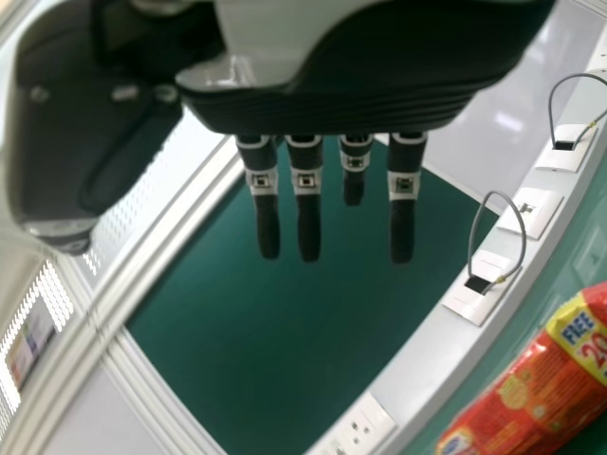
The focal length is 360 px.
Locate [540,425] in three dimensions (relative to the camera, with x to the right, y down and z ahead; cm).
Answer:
(9.4, 8.6, 12.5)

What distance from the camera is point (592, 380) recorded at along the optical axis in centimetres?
11.4

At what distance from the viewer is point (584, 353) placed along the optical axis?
11.9 cm

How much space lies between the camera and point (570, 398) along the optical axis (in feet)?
0.389

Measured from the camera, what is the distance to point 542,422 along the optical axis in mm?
124

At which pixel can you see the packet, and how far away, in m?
[541,389], 0.129 m

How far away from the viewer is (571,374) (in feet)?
0.395

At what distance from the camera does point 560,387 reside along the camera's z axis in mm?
123

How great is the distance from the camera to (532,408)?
129 mm

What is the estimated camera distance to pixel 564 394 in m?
0.120
